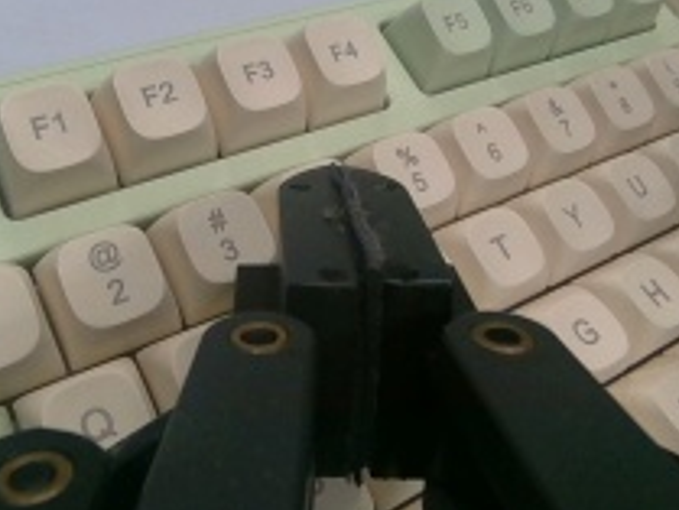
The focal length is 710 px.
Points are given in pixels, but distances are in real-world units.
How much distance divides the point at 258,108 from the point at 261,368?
6.4cm

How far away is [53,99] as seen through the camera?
10.7 centimetres

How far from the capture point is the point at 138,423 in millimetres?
95

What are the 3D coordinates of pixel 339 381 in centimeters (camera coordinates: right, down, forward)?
(0.0, 1.4, 7.9)

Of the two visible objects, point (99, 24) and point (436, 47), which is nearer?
point (436, 47)

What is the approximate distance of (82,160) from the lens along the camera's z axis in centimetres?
10.6

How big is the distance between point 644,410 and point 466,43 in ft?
0.249

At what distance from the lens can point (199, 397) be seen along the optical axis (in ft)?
0.210

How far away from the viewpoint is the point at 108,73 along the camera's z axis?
4.56 inches

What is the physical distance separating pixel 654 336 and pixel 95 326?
9.6 centimetres

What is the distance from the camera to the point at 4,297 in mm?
93

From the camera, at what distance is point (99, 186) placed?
112 millimetres

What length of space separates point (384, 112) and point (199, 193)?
43mm

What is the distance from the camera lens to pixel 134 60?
0.115 metres

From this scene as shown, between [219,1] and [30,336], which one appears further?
[219,1]

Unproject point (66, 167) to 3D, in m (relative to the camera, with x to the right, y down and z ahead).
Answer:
(-0.042, -0.014, 0.105)

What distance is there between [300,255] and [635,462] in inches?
1.58

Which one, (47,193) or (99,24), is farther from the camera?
(99,24)

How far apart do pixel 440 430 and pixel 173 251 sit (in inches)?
1.98

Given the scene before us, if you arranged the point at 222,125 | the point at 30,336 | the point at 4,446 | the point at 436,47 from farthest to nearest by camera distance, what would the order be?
the point at 436,47 → the point at 222,125 → the point at 30,336 → the point at 4,446

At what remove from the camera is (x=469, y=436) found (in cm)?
6.7

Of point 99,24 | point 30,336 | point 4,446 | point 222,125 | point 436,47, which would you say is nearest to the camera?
point 4,446

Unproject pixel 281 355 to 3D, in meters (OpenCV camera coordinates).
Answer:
(-0.006, 0.010, 0.071)
